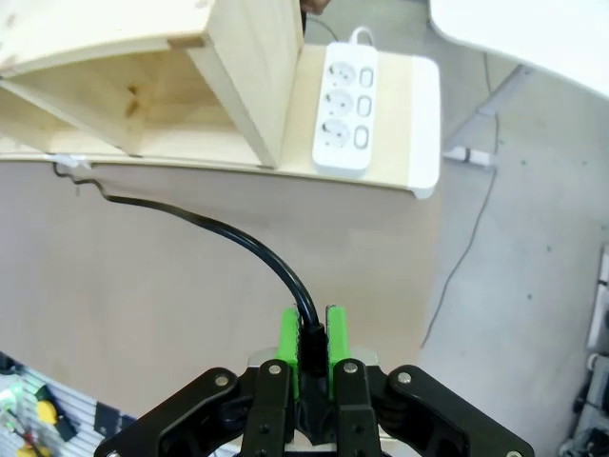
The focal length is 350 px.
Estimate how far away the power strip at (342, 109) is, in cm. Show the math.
Actual span ≈ 6.8 cm
Opposite edges: (318, 107), (374, 112)
Span in the image = √((374 - 318)² + (112 - 107)²) = 56 px
Distance from the camera = focal length · actual span / span in the image = 350 · 6.8 / 56 = 42.5 cm
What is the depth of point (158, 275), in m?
0.486
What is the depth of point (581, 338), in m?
1.293
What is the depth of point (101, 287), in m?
0.490
